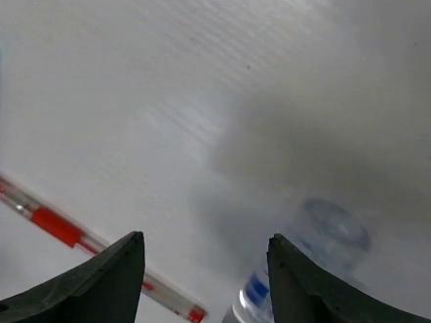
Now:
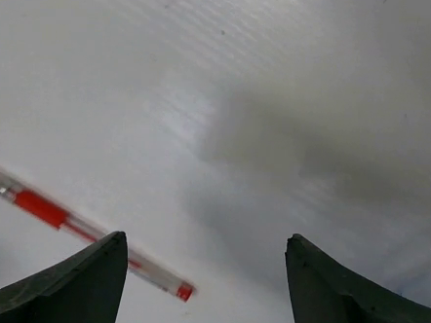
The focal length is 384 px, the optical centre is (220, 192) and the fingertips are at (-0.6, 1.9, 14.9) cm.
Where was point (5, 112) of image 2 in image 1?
[26, 131]
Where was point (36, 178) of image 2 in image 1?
[53, 196]
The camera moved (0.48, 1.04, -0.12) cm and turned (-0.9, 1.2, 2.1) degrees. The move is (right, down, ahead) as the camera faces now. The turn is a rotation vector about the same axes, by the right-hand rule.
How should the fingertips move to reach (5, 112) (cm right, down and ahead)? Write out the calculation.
Match in image 1: (26, 131)
Lens distortion: small
Without the rotation = (26, 131) rotated by (0.9, -1.2, -2.1) degrees = (13, 131)
Parallax in y = 131 - 112 = 19 px
Pixels from centre = 131 - 192 = -61 px
Depth = (focal length * move down - pixels from centre * move ahead) / parallax = (384 * 1.04 - (-61) * (-0.12)) / 19 = (399.36 - 7.32) / 19 = 392.04 / 19 = 20.6 cm
Right of the camera ~ -11.7 cm
Down from the camera ~ -4.4 cm
From the fingertips = (right, down, depth) - fingertips = (-11.7, -4.4, 20.6) - (-0.6, 1.9, 14.9) = (-11.1, -6.3, 5.7) cm
Between the fingers? no
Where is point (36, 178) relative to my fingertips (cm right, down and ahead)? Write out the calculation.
Match in image 1: (53, 196)
Lens distortion: small
Without the rotation = (53, 196) rotated by (0.9, -1.2, -2.1) degrees = (44, 196)
Parallax in y = 196 - 178 = 18 px
Pixels from centre = 196 - 192 = 4 px
Depth = (focal length * move down - pixels from centre * move ahead) / parallax = (384 * 1.04 - 4 * (-0.12)) / 18 = (399.36 - (-0.48)) / 18 = 399.84 / 18 = 22.2 cm
Right of the camera = (x - centre x) * depth / focal length = (36 - 220) * 22.2 / 384 = -10.6 cm
Down from the camera = (y - centre y) * depth / focal length = (178 - 192) * 22.2 / 384 = -0.8 cm
From the fingertips = (right, down, depth) - fingertips = (-10.6, -0.8, 22.2) - (-0.6, 1.9, 14.9) = (-10.0, -2.7, 7.3) cm
Between the fingers? no
